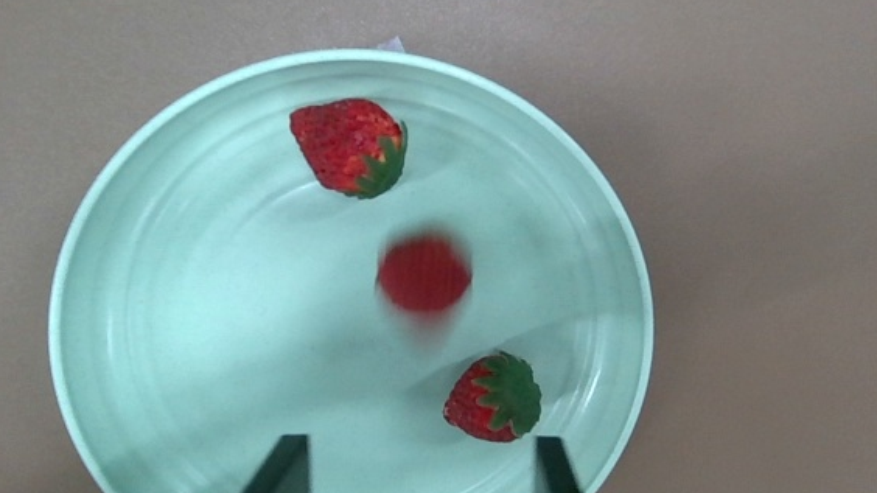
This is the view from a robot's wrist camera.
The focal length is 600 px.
fingers to the plate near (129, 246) how far
I need it in cm. Return JSON.
Answer: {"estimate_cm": 11.6}
